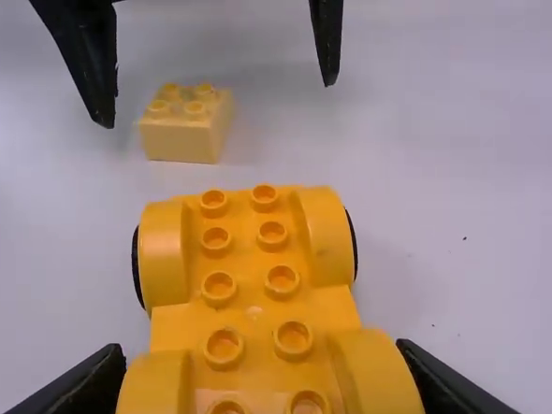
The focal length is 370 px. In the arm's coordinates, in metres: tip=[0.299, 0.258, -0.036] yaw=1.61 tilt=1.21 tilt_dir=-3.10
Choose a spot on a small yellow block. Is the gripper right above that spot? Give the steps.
Small yellow block: at (185, 121)
Going straight down, the gripper lands at: (259, 362)
Offset right in the picture ≈ -0.030 m
Offset up in the picture ≈ 0.099 m
Picture right, in the arm's axes = (cos(yaw), sin(yaw)) = (cos(1.61), sin(1.61)) = (-0.039, 0.999)
Picture up, in the arm's axes = (-sin(yaw), cos(yaw)) = (-0.999, -0.039)
Move = offset right * picture right + offset up * picture up = -0.030 * (-0.039, 0.999) + 0.099 * (-0.999, -0.039) = (-0.098, -0.034) m
Goal = tip + move = (0.299, 0.258) + (-0.098, -0.034) = (0.201, 0.224) m
Distance to move = sqrt((-0.098)^2 + (-0.034)^2) = 0.104 m
Lined up (within 0.02 m)? 0.104 >= 0.02, so no
